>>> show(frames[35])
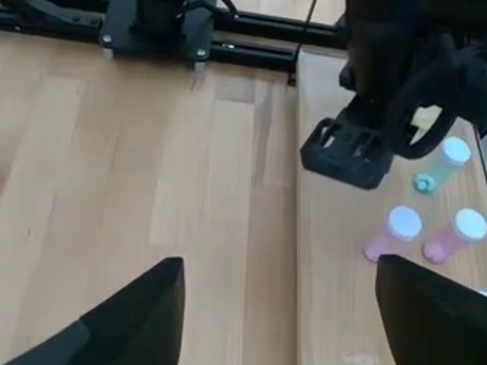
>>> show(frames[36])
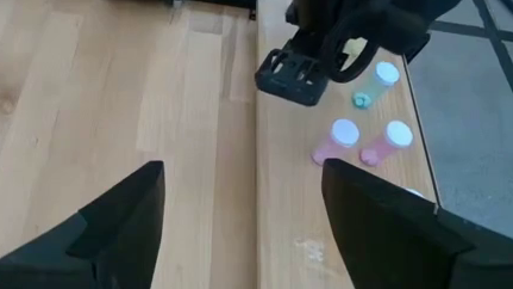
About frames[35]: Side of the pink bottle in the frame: right.
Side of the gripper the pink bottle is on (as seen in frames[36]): right
